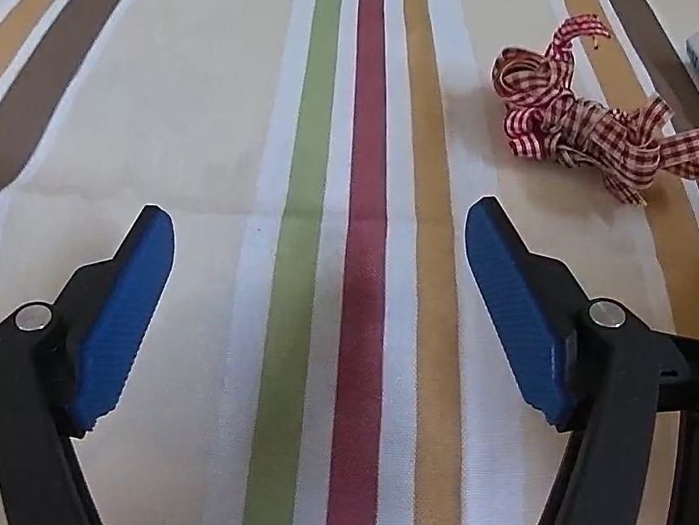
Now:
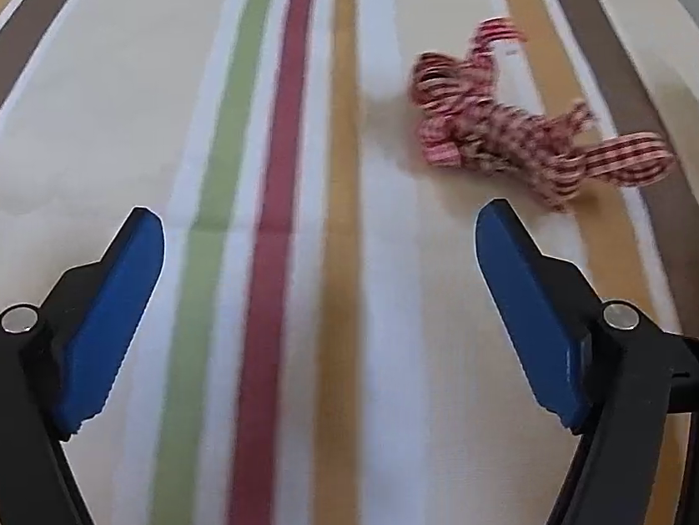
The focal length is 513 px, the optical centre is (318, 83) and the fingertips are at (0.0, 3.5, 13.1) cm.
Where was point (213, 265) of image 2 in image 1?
[309, 252]
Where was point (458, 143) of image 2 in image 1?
[540, 136]
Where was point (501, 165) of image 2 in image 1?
[580, 157]
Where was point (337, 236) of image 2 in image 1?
[424, 225]
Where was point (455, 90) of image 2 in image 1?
[542, 83]
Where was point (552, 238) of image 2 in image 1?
[626, 229]
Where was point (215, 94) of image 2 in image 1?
[295, 86]
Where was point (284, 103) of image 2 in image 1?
[365, 95]
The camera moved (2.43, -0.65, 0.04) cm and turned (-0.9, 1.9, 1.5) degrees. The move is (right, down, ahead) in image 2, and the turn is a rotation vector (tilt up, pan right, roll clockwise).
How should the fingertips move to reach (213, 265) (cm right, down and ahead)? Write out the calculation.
Same point in image 1: (309, 252)
Lens distortion: small
Corrected for the turn = (309, 252) rotated by (0.9, -1.9, -1.5) degrees = (296, 244)
Shift in x = 296 - 213 = 83 px
Pixels from centre = 296 - 318 = -22 px
Depth = (focal length * move right - pixels from centre * move ahead) / shift = (513 * 2.43 - (-22) * 0.04) / 83 = (1246.59 - (-0.88)) / 83 = 1247.47 / 83 = 15.0 cm
Right of the camera ≈ -3.3 cm
Down from the camera ≈ 5.7 cm
From the fingertips = (right, down, depth) - fingertips = (-3.3, 5.7, 15.0) - (0.0, 3.5, 13.1) = (-3.3, 2.2, 1.9) cm
Between the fingers? no
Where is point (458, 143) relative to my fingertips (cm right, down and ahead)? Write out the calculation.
Same point in image 1: (540, 136)
Lens distortion: too large to triangulate
Depth ≈ 16.6 cm
Right of the camera ≈ 4.7 cm
Down from the camera ≈ 2.0 cm
From the fingertips = (right, down, depth) - fingertips = (4.7, 2.0, 16.6) - (0.0, 3.5, 13.1) = (4.7, -1.5, 3.5) cm
Between the fingers? no
